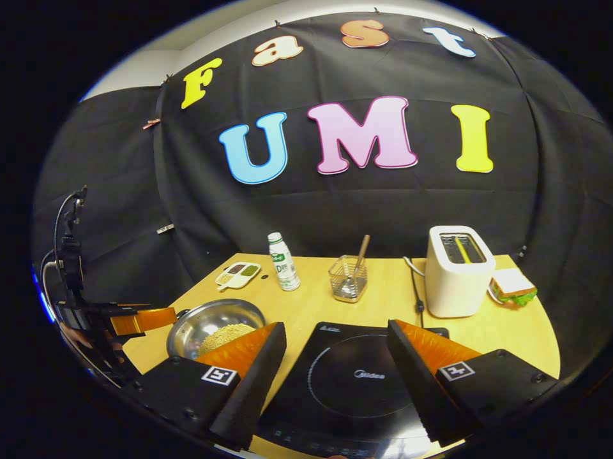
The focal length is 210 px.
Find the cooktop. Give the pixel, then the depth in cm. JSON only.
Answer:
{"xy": [352, 376], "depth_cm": 24.6}

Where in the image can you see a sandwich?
[511, 287]

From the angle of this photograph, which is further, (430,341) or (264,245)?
(264,245)

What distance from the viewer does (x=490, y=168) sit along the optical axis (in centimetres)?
50.7

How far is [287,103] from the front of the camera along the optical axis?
25.80 inches

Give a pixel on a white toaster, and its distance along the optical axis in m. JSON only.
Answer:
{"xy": [457, 271], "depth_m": 0.296}

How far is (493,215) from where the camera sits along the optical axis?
0.57 metres

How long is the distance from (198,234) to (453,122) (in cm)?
131.2

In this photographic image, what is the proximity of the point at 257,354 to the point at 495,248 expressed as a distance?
3.322 feet

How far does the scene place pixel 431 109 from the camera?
1.655ft

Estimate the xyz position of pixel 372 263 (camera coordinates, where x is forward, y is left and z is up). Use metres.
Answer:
(0.670, -0.227, -0.135)

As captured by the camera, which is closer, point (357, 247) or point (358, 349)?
point (358, 349)

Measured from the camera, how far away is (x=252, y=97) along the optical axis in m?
0.67

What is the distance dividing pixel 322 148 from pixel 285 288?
573mm

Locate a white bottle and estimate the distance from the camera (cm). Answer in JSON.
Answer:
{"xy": [283, 269], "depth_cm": 59.5}

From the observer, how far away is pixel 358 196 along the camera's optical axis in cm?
75.1

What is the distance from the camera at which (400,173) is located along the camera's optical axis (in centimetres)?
65.8

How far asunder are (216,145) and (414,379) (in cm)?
103.8

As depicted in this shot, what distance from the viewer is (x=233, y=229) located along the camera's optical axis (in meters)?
0.98

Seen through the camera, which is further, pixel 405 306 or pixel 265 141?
pixel 265 141

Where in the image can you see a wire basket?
(347, 278)

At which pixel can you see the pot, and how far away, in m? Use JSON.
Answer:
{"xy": [211, 315], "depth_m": 0.463}

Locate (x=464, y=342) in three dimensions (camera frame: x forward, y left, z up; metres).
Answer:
(0.259, -0.312, -0.266)
